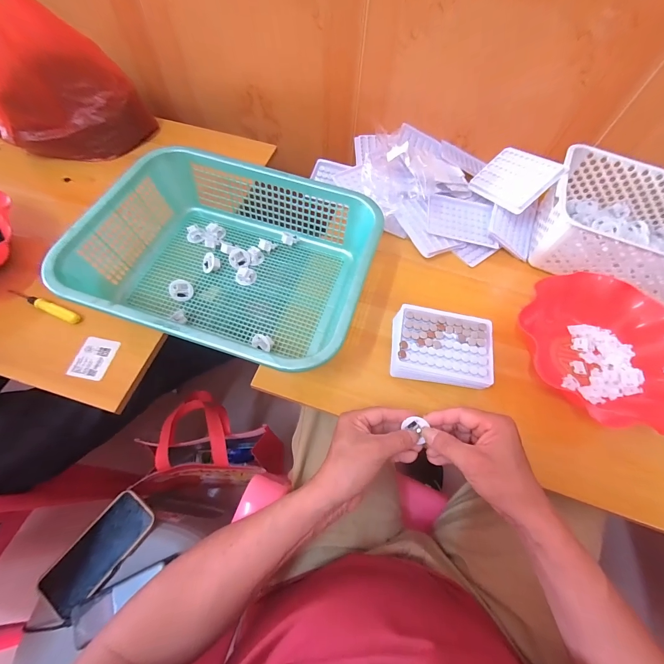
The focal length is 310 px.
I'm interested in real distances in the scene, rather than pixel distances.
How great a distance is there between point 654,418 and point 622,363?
0.089 meters

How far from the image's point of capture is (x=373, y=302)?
0.504m

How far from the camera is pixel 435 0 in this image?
0.488 metres

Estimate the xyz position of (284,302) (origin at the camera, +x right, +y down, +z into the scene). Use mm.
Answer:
(-75, -47, 494)

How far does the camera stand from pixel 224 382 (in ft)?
2.926

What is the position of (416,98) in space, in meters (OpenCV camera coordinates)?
(0.163, -0.453, 0.603)

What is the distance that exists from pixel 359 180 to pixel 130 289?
440 mm

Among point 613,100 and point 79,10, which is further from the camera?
point 79,10

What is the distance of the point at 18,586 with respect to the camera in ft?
2.303

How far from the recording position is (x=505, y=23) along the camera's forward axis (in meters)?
0.486

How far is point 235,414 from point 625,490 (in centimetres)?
82.1

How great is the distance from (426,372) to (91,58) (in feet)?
2.592

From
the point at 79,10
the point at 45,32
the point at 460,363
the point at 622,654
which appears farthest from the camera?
the point at 79,10

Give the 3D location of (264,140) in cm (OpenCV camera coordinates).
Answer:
(-17.2, -49.0, 79.3)

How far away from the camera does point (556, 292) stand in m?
0.468

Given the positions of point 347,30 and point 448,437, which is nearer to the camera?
point 448,437

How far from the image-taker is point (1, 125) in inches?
22.30

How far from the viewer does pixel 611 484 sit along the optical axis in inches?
16.24

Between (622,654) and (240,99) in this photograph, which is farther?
(240,99)

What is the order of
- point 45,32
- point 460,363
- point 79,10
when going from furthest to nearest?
point 79,10 → point 45,32 → point 460,363

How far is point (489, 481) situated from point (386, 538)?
0.712 ft

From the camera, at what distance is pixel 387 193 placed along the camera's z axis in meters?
0.561

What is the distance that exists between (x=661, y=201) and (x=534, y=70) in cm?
31.6
